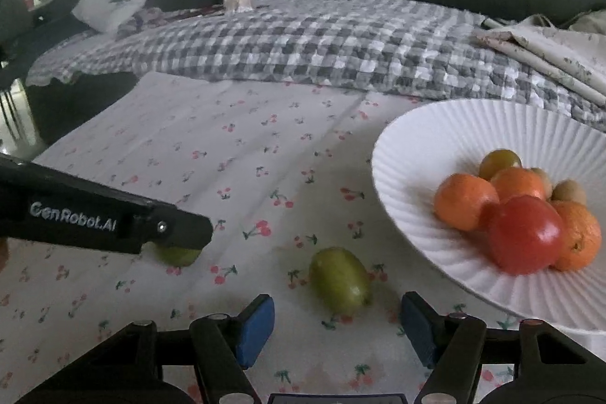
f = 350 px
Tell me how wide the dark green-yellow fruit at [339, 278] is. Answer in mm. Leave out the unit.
25
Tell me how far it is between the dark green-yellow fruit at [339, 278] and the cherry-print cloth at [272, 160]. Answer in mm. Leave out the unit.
146
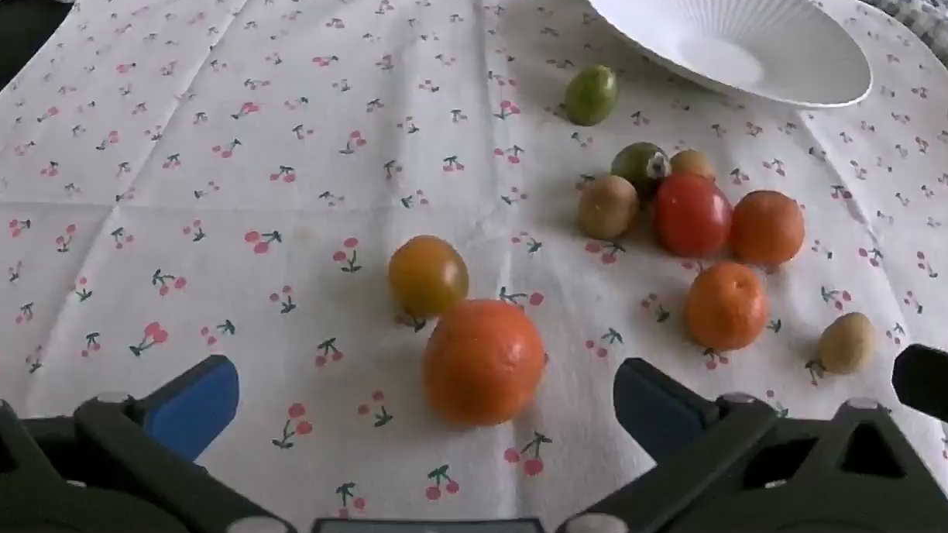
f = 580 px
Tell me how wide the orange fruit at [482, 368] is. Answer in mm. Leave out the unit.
40
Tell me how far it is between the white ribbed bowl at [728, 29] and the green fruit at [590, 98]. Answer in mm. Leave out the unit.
186
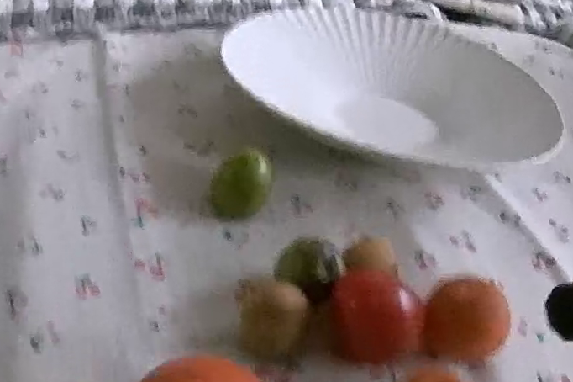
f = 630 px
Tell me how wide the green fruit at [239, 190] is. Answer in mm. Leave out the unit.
29
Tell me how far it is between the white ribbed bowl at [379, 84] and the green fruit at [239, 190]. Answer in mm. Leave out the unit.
182
